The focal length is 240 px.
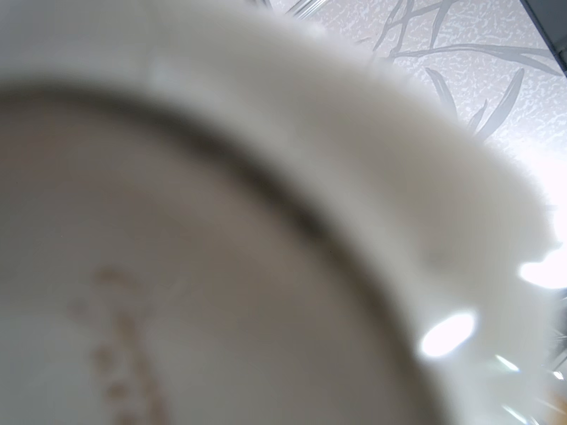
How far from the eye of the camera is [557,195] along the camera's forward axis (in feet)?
1.895

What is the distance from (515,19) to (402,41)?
0.276m

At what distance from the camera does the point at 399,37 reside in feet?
2.103

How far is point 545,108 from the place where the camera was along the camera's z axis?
0.564 meters

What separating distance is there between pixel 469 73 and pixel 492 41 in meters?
0.085

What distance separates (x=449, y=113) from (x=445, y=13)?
24.5 centimetres

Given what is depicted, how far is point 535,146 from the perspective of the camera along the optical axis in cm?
58.0

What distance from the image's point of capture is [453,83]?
0.617 metres

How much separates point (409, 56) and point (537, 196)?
48.3 cm

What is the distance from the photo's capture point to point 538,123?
572 millimetres

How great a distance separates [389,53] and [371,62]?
9.1cm

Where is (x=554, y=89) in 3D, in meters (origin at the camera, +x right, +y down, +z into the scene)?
(0.702, -0.297, 0.555)

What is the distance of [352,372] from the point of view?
278mm

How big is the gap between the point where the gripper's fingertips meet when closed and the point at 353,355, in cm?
23.5

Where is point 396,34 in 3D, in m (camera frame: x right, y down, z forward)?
(0.319, -0.467, 0.642)

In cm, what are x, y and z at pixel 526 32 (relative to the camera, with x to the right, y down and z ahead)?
(62.6, -43.4, 55.9)

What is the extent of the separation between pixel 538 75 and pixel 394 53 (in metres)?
0.368

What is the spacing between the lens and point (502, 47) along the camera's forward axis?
57.6 cm

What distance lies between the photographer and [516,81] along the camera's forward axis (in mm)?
576
